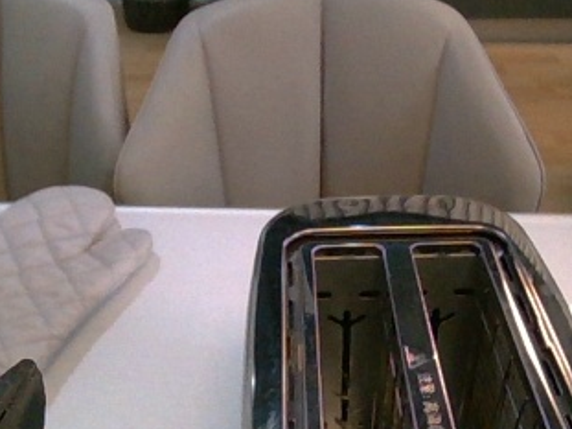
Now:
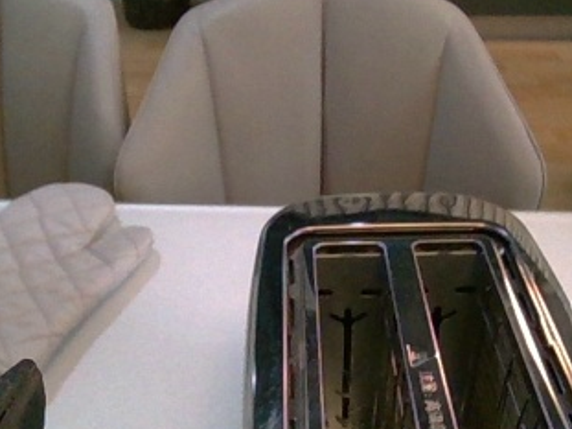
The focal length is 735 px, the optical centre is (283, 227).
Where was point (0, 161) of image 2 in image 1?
[0, 164]
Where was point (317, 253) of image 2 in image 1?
[316, 255]
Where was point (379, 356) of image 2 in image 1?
[378, 358]
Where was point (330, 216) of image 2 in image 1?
[329, 218]
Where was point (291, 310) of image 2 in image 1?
[290, 312]
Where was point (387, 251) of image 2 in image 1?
[385, 253]
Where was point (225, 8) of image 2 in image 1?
[224, 11]
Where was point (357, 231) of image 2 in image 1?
[356, 233]
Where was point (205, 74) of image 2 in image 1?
[204, 77]
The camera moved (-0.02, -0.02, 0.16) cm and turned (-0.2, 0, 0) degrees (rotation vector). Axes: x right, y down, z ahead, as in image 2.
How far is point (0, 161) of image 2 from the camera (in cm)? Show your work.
In image 1: (0, 164)
Lens distortion: small
With the camera's turn undone = (0, 164) rotated by (0.2, 0, 0) degrees = (0, 161)
Disparity in x = 0 − 0 = 0 px, too small to triangulate
Depth ≈ 104.5 cm
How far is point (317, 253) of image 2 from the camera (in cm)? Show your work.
In image 1: (316, 255)
Lens distortion: small
With the camera's turn undone = (316, 255) rotated by (0.2, 0, 0) degrees = (316, 252)
Disparity in x = 316 − 317 = -1 px, too small to triangulate
Depth ≈ 40.6 cm
